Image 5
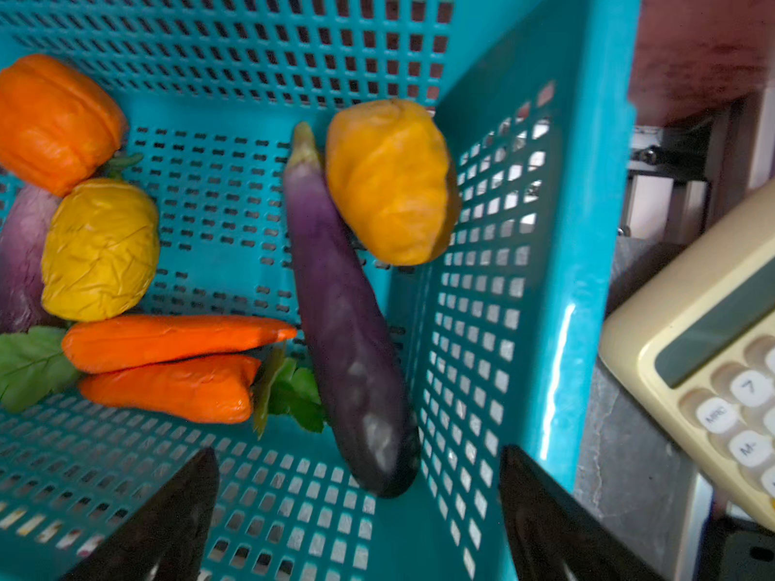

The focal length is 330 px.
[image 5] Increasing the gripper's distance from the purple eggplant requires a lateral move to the right.
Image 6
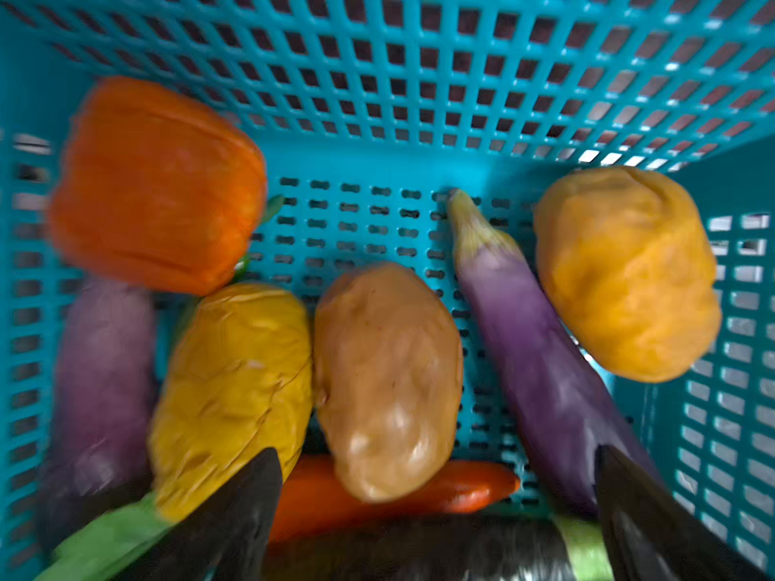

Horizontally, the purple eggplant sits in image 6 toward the right.
